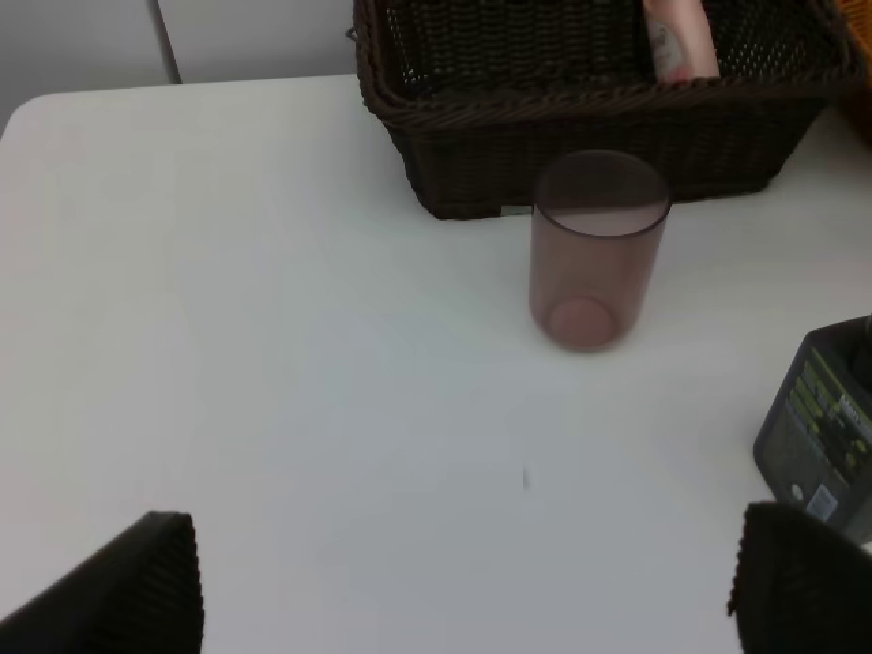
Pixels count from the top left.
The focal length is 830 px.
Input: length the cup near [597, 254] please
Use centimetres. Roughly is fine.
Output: 11 centimetres
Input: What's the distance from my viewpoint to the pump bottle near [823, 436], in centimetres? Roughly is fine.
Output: 36 centimetres
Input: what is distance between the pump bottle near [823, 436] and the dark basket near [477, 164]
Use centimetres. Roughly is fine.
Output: 25 centimetres
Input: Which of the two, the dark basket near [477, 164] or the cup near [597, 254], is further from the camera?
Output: the dark basket
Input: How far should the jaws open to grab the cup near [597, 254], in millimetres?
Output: 64 millimetres
